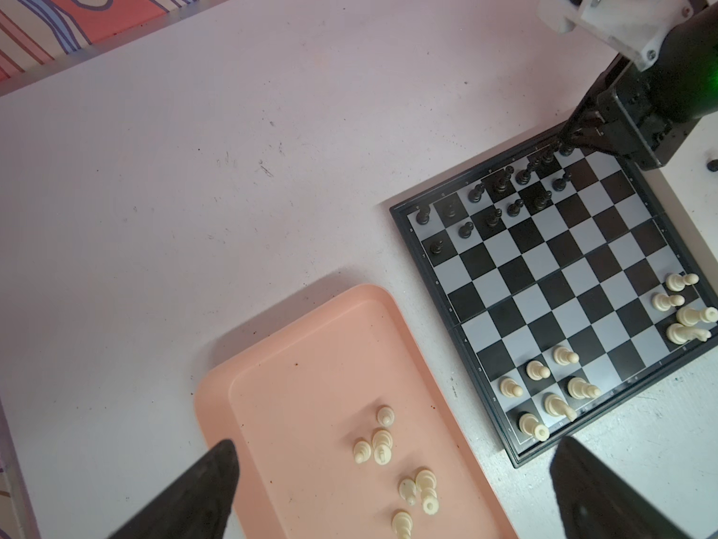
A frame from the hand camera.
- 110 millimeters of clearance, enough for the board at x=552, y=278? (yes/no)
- No.
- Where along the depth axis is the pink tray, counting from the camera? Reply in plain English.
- Somewhere near 300 millimeters.
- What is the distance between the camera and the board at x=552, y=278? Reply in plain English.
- 305 millimeters.
